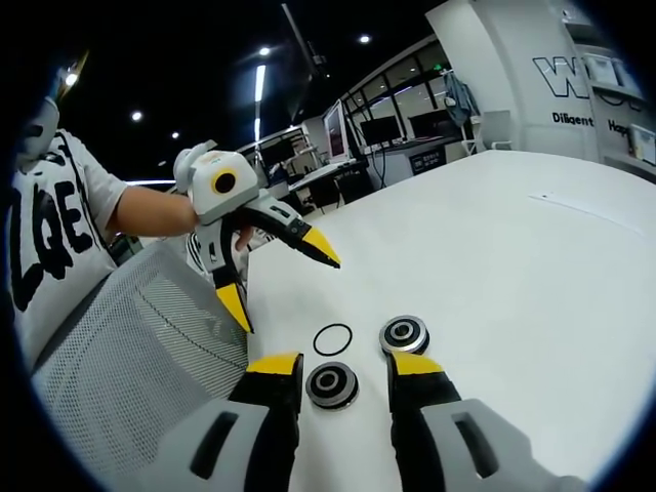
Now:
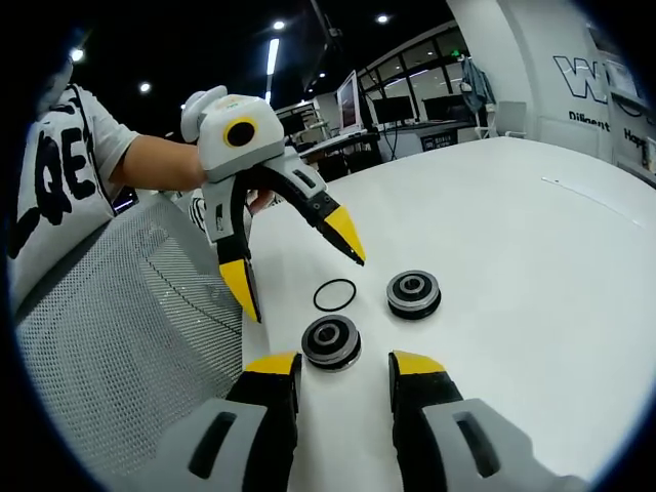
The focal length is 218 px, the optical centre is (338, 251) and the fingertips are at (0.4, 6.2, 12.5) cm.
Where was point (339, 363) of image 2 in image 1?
[340, 404]
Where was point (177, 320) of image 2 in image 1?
[187, 362]
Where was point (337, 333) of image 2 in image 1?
[336, 379]
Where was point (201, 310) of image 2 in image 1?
[207, 349]
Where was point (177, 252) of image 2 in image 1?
[179, 296]
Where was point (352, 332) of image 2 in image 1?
[349, 376]
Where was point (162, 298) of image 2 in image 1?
[170, 343]
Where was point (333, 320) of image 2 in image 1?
[332, 367]
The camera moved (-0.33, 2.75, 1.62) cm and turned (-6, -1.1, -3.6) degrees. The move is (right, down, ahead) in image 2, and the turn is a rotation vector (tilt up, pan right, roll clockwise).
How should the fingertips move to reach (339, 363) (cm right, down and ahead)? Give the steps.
In image 1: (340, 404)
Lens distortion: too large to triangulate
Depth: about 13.2 cm
Right of the camera: about 0.1 cm
Down from the camera: about 7.5 cm
From the fingertips = (right, down, depth) - fingertips = (0.1, 7.5, 13.2) - (0.4, 6.2, 12.5) = (-0.3, 1.3, 0.7) cm
Between the fingers? maybe
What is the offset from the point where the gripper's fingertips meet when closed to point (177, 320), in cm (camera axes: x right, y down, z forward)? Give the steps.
In image 1: (187, 362)
Lens distortion: too large to triangulate
Depth: about 16.3 cm
Right of the camera: about -15.8 cm
Down from the camera: about 6.8 cm
From the fingertips = (right, down, depth) - fingertips = (-15.8, 6.8, 16.3) - (0.4, 6.2, 12.5) = (-16.2, 0.6, 3.8) cm
Between the fingers? no
